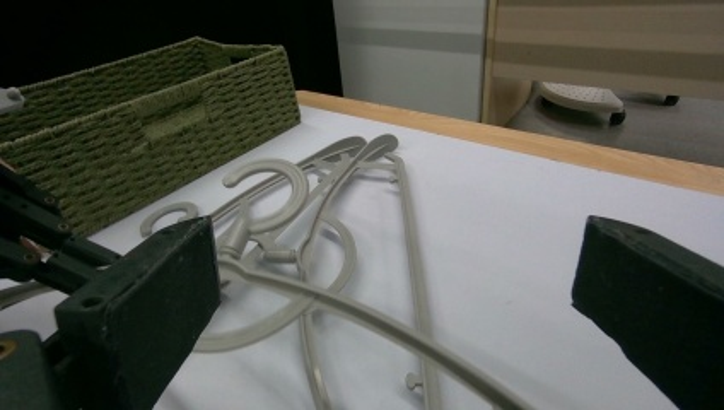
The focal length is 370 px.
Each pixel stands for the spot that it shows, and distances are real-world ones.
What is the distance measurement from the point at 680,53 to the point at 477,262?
1.230 meters

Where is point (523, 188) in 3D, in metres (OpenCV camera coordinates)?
(0.170, -0.017, 0.390)

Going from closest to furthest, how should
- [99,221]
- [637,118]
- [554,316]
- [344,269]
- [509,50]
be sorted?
[554,316]
[344,269]
[99,221]
[509,50]
[637,118]

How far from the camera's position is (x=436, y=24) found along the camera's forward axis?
1.454 meters

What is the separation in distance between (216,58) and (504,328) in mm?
647

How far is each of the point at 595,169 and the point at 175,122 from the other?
1.608ft

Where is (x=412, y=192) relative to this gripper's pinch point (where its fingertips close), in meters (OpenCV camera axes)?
(0.047, -0.020, 0.298)

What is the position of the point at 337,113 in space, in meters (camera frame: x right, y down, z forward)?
(-0.040, -0.150, 0.613)

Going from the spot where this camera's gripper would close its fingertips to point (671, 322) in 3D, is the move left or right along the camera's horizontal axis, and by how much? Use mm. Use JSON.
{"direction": "right", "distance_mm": 48}

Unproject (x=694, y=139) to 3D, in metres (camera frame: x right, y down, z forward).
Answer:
(1.310, -0.257, 1.451)

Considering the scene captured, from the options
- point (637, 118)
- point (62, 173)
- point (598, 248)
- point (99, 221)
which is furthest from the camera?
point (637, 118)

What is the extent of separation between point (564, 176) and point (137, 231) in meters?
0.475

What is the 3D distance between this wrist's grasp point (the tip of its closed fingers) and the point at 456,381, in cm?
17.3

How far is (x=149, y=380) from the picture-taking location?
64mm

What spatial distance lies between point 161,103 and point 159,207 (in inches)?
4.91

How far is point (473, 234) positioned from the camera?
34.4 centimetres

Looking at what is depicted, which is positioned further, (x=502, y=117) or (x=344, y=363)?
(x=502, y=117)

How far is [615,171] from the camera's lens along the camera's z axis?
414 mm

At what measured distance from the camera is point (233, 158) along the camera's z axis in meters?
0.528

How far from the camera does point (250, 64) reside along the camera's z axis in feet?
1.661

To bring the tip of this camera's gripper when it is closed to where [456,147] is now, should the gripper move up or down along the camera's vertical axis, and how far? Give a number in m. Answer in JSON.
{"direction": "up", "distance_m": 0.079}

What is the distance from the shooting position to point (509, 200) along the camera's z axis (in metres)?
0.376

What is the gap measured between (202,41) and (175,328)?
0.729 metres

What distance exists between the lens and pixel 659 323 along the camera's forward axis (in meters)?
0.069

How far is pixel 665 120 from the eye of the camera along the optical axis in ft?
5.203

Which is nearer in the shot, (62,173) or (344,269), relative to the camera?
(344,269)

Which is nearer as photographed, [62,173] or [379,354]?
[379,354]
